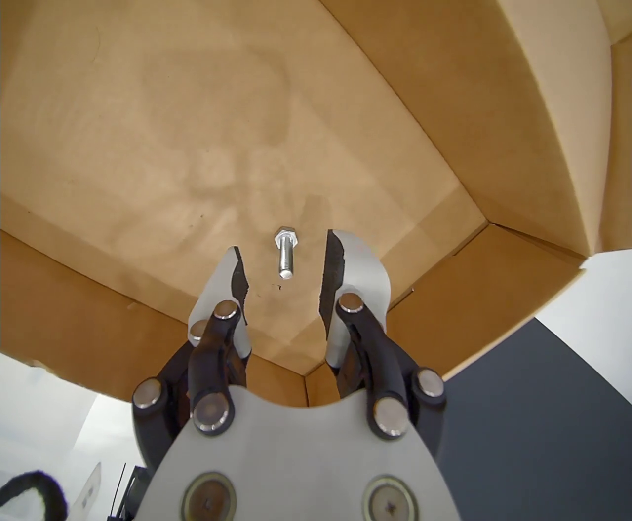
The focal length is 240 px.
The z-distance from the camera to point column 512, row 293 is 129 mm.
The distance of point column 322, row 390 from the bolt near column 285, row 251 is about 132 mm.
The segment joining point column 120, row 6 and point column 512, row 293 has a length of 243 mm.
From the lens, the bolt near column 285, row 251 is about 139 mm away.
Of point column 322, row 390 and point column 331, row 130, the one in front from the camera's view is point column 331, row 130.
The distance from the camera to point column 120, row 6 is 93 mm.
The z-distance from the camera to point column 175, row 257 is 152 mm.
